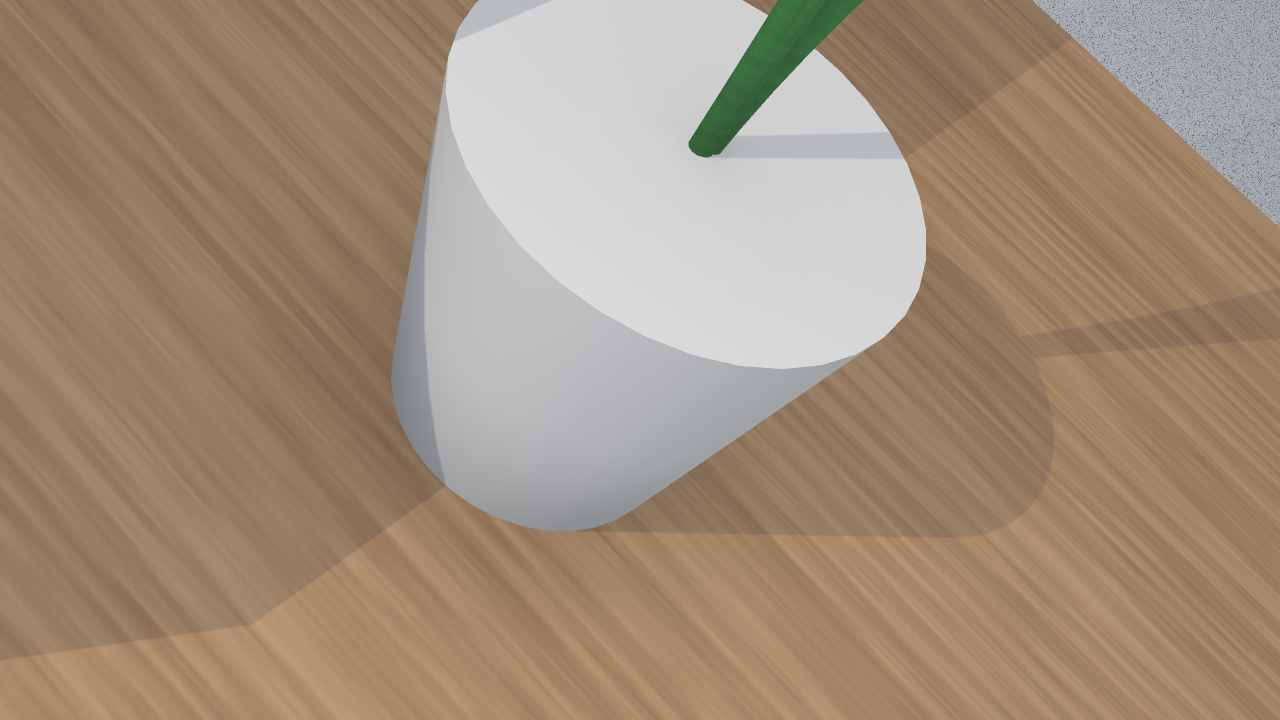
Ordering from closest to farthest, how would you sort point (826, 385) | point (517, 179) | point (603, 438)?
point (517, 179)
point (603, 438)
point (826, 385)

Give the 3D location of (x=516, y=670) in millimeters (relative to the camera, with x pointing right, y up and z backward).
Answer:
(-22, -55, -253)

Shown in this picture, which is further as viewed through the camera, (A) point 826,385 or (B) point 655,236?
(A) point 826,385

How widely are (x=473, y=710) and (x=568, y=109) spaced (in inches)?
4.08

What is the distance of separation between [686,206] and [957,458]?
5.25 inches

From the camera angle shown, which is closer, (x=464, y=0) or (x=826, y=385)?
(x=826, y=385)

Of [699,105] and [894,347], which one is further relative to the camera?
[894,347]

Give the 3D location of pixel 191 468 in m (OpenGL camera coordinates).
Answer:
(-0.079, -0.019, -0.249)

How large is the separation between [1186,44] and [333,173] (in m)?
2.420

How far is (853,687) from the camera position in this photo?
28.1cm

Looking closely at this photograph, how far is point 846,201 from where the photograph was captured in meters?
0.240

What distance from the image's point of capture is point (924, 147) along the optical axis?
392 mm

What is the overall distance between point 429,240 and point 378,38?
0.373 ft

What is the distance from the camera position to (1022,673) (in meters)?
0.300

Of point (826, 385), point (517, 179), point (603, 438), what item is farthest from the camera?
point (826, 385)

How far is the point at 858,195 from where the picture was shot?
24.2 cm

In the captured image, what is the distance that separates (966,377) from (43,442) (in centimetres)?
20.9

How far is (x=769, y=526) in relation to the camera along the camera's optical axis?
295mm

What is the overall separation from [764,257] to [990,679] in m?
0.122

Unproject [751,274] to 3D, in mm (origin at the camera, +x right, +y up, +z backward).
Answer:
(17, 13, -220)

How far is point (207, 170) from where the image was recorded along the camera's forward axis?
28.7 cm

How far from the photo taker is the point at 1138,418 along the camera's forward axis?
0.364 m

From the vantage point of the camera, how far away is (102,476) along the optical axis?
24.2 centimetres
